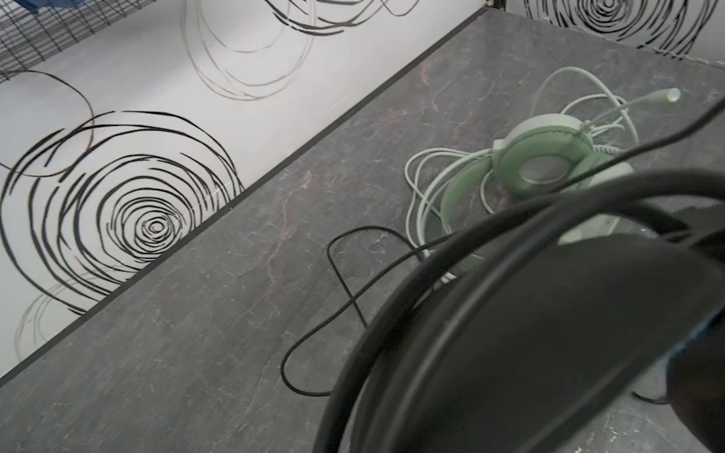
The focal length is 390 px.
- the surface at (48, 111) depth estimate: 46.9 cm.
- distance from camera to the surface at (116, 155): 53.3 cm.
- the surface at (434, 28) depth from viewpoint: 77.7 cm.
- depth reading for the surface at (484, 36): 74.7 cm.
- front-most of the surface at (382, 81), the surface at (50, 398): The surface at (50, 398).
- measured depth of the surface at (95, 340): 52.2 cm.
- Euclidean distance the surface at (95, 340) to the surface at (434, 28): 74.7 cm.
